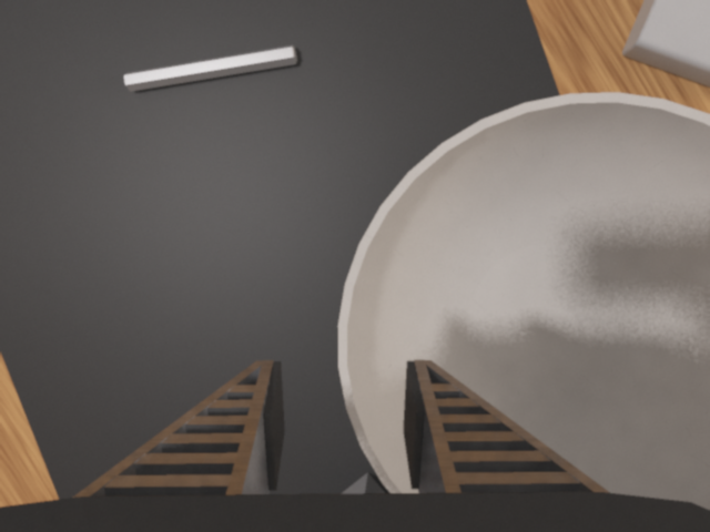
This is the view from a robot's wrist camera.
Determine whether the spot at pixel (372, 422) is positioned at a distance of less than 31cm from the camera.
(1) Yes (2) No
(1)
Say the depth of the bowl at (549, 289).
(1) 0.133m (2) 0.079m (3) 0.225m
(3)
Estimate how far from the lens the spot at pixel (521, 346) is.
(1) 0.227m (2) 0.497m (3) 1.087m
(1)
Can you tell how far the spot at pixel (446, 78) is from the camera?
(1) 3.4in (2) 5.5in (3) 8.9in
(3)
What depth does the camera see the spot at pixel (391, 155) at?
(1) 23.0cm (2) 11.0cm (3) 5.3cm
(1)
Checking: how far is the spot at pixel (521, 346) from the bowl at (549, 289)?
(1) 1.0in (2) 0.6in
(1)
